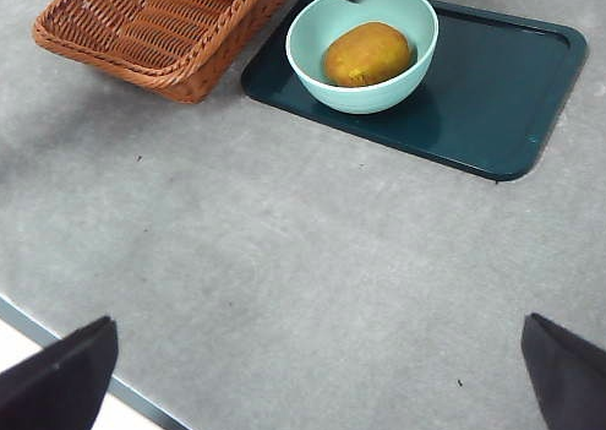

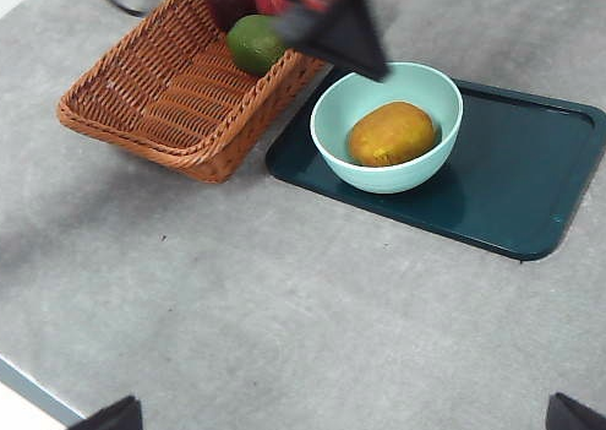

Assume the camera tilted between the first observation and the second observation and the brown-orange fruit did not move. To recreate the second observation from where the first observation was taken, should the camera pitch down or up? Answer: Up
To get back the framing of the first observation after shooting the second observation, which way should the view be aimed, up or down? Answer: Down
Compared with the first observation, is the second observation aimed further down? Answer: No
